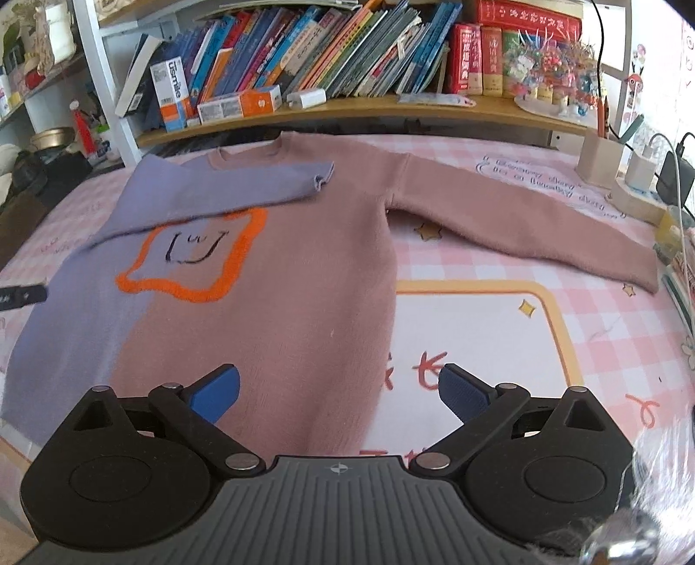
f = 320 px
1. Length of the straight line joining the pink sleeve at x=521, y=222 and point x=587, y=384?
Close to 168 mm.
2. Please report the distance between the lens and the sweater at x=278, y=304.
About 225 mm from the camera.
3. please estimate depth for the pink sleeve at x=521, y=222
271 mm.
4. Compare point x=309, y=224 with point x=437, y=333: which one is closer to the camera?
Pretty sure it's point x=437, y=333.
5. distance from camera to point x=233, y=353?
200 mm or so.
